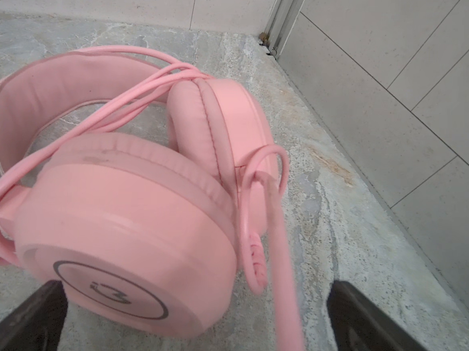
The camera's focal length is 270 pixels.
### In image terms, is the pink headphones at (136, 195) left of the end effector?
Yes

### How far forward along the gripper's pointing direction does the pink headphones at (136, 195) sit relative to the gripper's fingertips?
1.5 centimeters

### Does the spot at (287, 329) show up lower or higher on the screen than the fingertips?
Lower

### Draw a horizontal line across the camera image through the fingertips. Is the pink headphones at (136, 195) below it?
No

